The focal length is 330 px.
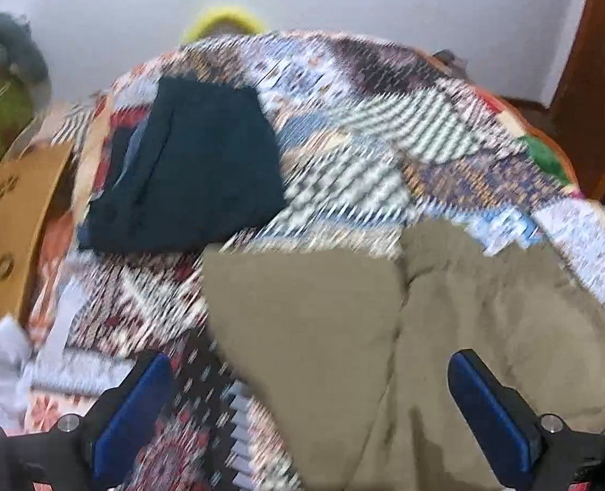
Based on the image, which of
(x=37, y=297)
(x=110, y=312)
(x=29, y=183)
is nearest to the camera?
(x=110, y=312)

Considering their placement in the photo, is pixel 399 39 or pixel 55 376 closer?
pixel 55 376

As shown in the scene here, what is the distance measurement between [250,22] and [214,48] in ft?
2.50

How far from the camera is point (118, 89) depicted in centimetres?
59.8

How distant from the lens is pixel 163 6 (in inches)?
40.76

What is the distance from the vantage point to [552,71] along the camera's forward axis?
159.8 centimetres

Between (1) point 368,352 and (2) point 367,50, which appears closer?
(1) point 368,352

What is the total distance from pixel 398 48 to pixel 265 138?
1.586 ft

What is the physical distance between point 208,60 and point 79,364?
2.057ft

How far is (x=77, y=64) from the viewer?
1.08 metres

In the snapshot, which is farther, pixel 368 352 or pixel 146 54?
pixel 146 54

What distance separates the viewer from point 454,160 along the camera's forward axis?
48.5 cm

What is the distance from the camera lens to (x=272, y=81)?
62.1 cm

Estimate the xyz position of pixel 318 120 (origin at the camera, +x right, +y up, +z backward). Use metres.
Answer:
(0.023, 0.185, -0.466)

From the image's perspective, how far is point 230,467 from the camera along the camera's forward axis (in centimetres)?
15.3

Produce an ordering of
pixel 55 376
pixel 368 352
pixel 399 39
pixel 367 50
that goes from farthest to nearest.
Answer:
pixel 399 39
pixel 367 50
pixel 55 376
pixel 368 352

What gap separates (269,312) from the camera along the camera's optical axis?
202 millimetres

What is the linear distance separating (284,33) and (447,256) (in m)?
0.74

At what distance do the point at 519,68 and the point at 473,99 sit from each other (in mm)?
1742

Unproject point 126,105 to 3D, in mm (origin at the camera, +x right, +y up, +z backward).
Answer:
(-346, 278, -544)

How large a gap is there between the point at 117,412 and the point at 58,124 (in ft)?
3.17

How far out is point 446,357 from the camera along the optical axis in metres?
0.17

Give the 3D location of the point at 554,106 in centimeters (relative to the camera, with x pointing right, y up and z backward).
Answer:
(176.4, 100.7, -168.8)
